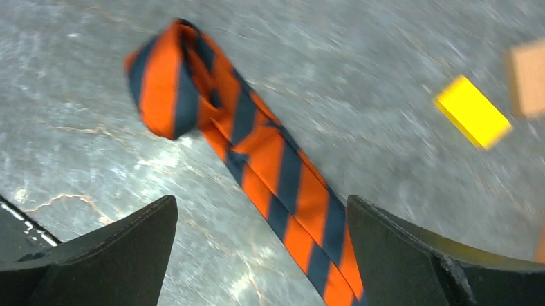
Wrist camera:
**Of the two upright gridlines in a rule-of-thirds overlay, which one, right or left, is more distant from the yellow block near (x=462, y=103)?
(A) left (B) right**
(A)

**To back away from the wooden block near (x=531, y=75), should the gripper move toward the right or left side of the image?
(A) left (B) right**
(A)

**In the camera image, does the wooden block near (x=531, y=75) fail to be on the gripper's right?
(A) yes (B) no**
(B)

